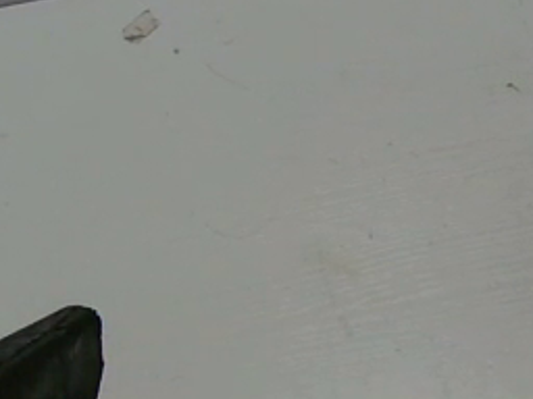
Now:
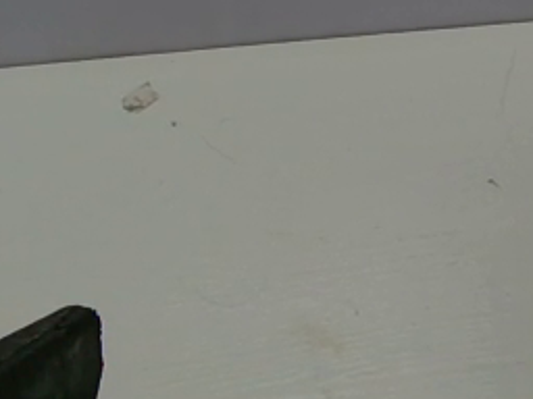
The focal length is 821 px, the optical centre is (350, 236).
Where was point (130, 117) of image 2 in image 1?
[131, 48]
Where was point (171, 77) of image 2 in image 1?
[171, 2]
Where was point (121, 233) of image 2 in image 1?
[128, 170]
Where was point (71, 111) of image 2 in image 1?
[72, 46]
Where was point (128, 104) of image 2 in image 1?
[128, 35]
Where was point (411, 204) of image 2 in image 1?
[425, 117]
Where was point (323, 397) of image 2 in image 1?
[339, 326]
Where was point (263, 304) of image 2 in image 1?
[274, 233]
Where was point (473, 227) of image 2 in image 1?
[492, 136]
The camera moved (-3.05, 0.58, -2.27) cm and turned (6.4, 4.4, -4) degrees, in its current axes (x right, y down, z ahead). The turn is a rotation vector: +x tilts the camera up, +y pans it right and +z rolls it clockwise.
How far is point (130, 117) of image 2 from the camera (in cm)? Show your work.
Same point in image 1: (131, 48)
Lens distortion: small
With the camera's turn undone = (131, 48) rotated by (-6.4, -4.4, 4) degrees = (78, 122)
Disparity in x = 78 - 130 = -52 px
Pixels from centre = 78 - 350 = -272 px
Depth = (focal length · move right - pixels from centre · move ahead) / disparity = (821 · (-3.05) - (-272) · (-2.27)) / (-52) = (-2504.05 - 617.44) / (-52) = -3121.49 / (-52) = 60.0 cm
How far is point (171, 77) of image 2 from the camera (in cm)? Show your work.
Same point in image 1: (171, 2)
Lens distortion: small
With the camera's turn undone = (171, 2) rotated by (-6.4, -4.4, 4) degrees = (123, 81)
Disparity in x = 123 - 171 = -48 px
Pixels from centre = 123 - 350 = -227 px
Depth = (focal length · move right - pixels from centre · move ahead) / disparity = (821 · (-3.05) - (-227) · (-2.27)) / (-48) = (-2504.05 - 515.29) / (-48) = -3019.34 / (-48) = 62.9 cm
